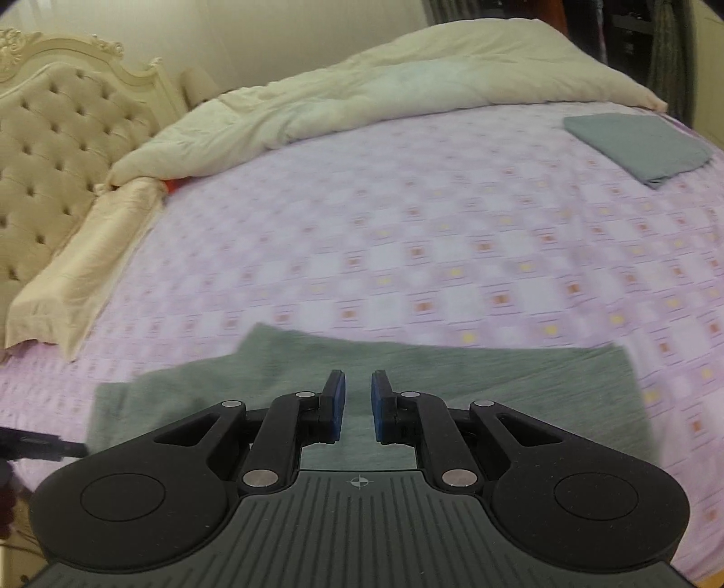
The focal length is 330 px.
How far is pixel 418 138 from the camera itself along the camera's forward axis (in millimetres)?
583

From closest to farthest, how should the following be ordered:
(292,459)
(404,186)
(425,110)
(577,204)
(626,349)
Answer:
(292,459) → (626,349) → (577,204) → (404,186) → (425,110)

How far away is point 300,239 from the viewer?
0.455 metres

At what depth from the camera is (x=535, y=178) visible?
1.315 feet

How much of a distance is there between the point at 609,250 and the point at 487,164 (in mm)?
241

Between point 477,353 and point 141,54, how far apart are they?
1888 mm

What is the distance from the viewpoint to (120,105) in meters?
0.906

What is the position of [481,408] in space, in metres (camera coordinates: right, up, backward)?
(0.033, -0.028, -0.086)

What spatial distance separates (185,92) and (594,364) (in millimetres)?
2030

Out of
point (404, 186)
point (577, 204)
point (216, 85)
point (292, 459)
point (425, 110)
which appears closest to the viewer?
point (292, 459)

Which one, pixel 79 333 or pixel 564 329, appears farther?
pixel 79 333

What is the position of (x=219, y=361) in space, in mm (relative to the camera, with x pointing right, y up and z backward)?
(-143, -55, -324)

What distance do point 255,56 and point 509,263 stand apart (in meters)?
1.980

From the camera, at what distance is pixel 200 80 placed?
1.398m

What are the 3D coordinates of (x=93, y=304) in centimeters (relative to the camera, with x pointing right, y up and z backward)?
(-56.1, 0.6, -55.5)

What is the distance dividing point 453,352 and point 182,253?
0.509m

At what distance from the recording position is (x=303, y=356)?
0.295 m

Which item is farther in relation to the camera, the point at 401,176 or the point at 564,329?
the point at 401,176

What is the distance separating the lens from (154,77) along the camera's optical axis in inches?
43.80

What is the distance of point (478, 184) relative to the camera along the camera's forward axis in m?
0.426

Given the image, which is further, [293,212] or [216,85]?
[216,85]

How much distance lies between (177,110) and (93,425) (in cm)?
159.1

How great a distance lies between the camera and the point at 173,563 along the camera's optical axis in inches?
1.31
